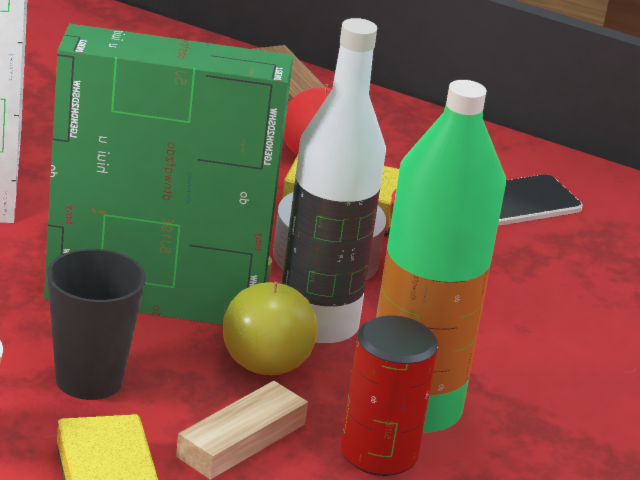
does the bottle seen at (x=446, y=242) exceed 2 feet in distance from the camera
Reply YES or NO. YES.
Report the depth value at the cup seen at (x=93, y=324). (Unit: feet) 5.6
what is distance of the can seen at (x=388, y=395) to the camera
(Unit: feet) 5.4
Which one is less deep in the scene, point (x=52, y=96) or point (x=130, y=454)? point (x=130, y=454)
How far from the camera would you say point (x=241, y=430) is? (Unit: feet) 5.6
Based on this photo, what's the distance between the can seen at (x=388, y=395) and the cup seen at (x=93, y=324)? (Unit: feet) 0.8
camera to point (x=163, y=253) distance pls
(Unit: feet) 6.0
